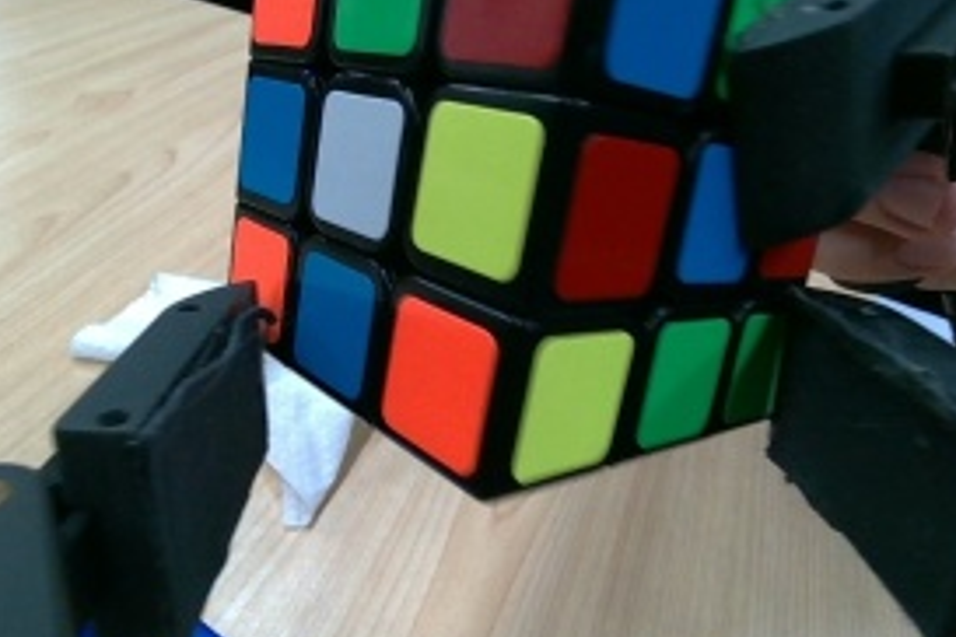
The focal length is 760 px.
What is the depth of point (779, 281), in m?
0.099
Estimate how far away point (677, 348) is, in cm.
9.9
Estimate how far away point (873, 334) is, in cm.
8.3
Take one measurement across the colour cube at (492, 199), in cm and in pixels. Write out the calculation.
Physical size ≈ 7.4 cm
Endpoints: (239, 199), (737, 199)
Size in the image = 737 − 239 = 498 px
